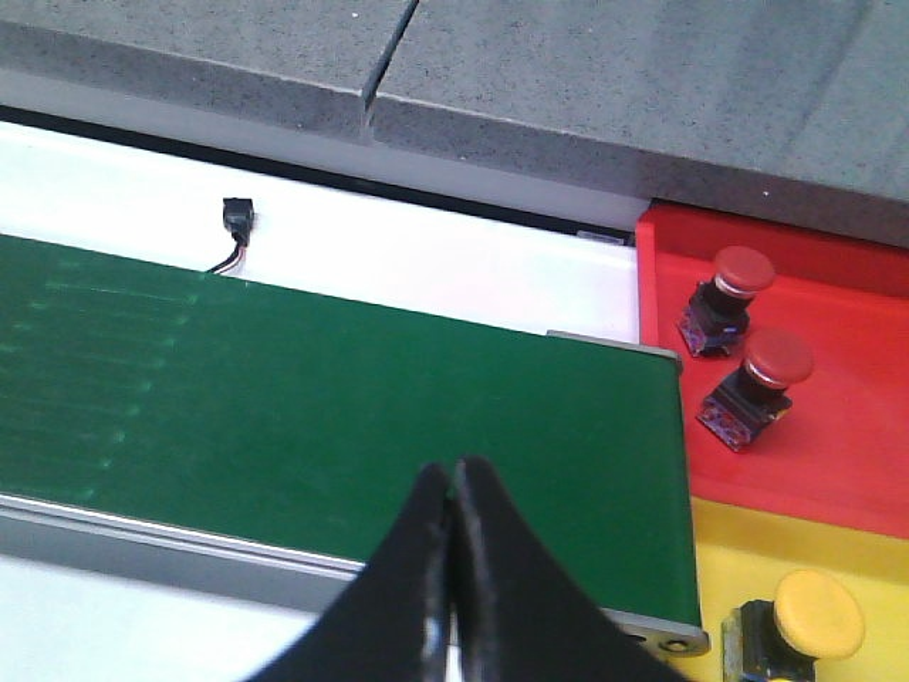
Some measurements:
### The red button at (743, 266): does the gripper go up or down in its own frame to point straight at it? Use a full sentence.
For pointing at the red button at (743, 266), the required vertical shift in the gripper's own frame is down.

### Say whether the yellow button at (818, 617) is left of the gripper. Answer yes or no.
no

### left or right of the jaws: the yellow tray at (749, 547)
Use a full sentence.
Horizontally, the yellow tray at (749, 547) is offset from the gripper to the right.

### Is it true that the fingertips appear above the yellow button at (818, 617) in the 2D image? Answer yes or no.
Yes.

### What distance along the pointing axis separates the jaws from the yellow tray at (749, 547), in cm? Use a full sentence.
Only counting the approach direction, the yellow tray at (749, 547) is forward of the fingertip plane by 22.6 cm.

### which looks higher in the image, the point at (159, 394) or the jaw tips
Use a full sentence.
In the image, the point at (159, 394) appears higher than the jaw tips.

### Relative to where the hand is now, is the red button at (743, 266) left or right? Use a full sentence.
Relative to the end effector, the red button at (743, 266) falls on the right.

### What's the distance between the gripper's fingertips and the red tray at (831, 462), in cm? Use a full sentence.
The gap from the gripper tips to the red tray at (831, 462) is around 40.1 cm.

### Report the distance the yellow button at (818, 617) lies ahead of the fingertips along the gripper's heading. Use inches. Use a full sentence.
In the pointing direction, the distance still to close between the jaws and the yellow button at (818, 617) is 5.5 in.

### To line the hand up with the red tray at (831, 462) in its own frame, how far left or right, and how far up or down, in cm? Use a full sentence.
The alignment correction needed for the red tray at (831, 462) in the gripper frame is 23.1 cm to the right and 16.3 cm down.

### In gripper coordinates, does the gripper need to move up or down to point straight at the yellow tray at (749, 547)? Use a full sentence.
In the tool frame, the vertical direction toward the yellow tray at (749, 547) is down.

